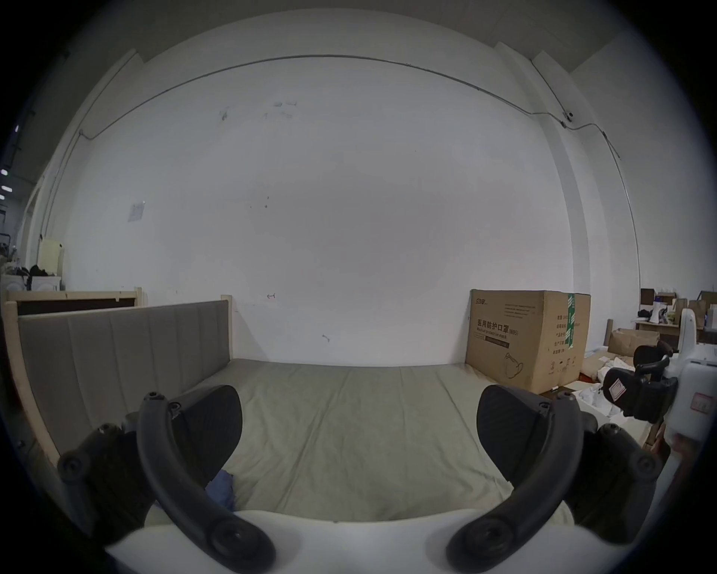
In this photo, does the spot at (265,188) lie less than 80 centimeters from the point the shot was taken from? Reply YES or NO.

NO

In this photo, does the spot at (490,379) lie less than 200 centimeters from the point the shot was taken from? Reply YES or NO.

YES

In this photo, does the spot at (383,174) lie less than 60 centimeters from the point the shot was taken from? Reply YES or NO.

NO

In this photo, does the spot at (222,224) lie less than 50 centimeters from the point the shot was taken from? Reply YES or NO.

NO

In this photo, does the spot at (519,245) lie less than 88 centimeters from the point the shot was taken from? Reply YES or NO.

NO

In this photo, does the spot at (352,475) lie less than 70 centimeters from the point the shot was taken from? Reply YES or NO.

YES

